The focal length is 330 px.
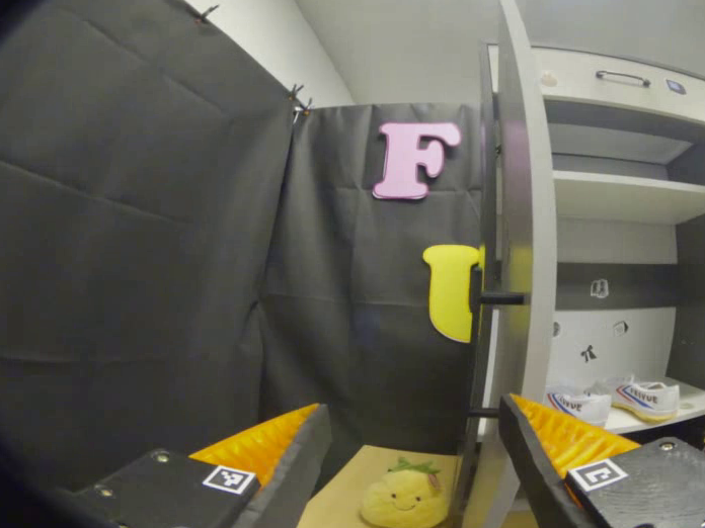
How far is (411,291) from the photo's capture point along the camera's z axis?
95.5 cm

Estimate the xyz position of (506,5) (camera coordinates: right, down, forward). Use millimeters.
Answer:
(145, -311, 205)

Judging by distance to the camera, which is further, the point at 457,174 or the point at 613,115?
the point at 457,174

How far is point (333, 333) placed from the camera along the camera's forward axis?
3.252ft

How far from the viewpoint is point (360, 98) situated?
9.628 ft

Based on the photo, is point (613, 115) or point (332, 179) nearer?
point (613, 115)

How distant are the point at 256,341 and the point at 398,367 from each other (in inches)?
18.15

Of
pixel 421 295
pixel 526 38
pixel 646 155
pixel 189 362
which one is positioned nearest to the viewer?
pixel 526 38

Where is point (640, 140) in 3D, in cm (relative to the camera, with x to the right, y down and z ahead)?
(60.0, -29.7, 43.4)

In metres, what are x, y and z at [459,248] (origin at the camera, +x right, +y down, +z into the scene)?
(0.311, -0.051, 0.910)

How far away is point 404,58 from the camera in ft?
7.17

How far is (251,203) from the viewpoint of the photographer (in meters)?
1.01

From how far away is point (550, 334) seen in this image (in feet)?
0.55

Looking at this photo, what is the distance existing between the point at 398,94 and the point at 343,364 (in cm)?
289.9

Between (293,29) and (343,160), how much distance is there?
1624 mm

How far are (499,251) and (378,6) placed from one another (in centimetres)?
237.7

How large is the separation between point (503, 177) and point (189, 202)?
29.68 inches

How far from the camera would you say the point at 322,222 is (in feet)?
3.48

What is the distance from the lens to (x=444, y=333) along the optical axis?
2.937 ft

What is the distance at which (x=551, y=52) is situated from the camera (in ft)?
1.32

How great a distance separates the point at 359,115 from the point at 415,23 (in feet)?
5.05

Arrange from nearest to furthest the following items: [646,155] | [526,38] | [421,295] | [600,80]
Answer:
[526,38] → [600,80] → [646,155] → [421,295]
